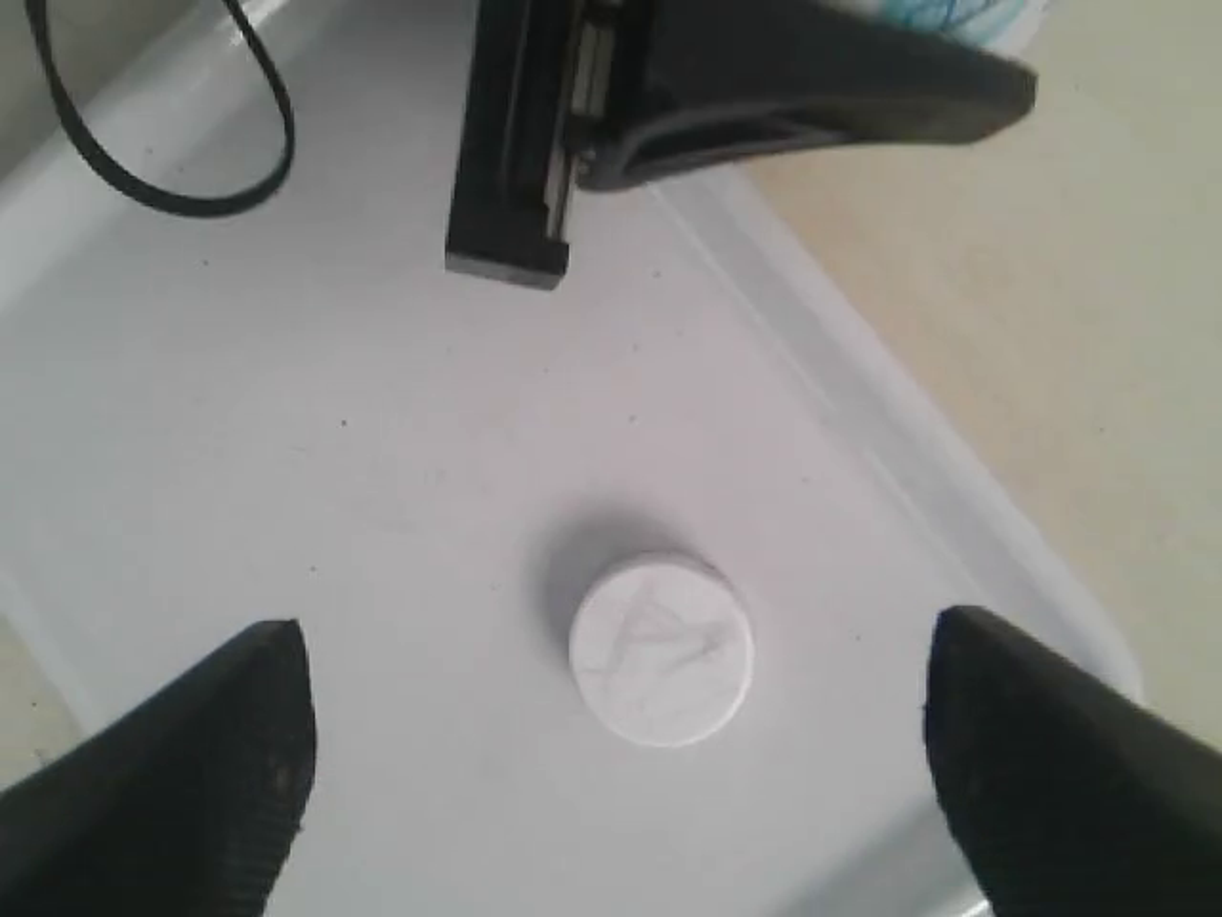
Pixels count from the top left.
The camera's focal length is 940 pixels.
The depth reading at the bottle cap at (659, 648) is 8.0 inches.
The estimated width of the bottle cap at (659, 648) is 1.5 inches.
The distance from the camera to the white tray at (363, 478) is 8.6 inches.
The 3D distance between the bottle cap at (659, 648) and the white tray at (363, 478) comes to 3.1 inches.
